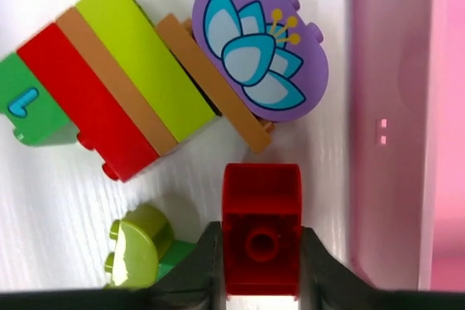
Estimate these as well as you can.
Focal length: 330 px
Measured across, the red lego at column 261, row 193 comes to 3.1 cm.
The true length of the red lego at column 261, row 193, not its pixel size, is 5.5 cm.
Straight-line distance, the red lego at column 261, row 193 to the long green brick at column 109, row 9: 9.2 cm.
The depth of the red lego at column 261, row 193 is 14.0 cm.
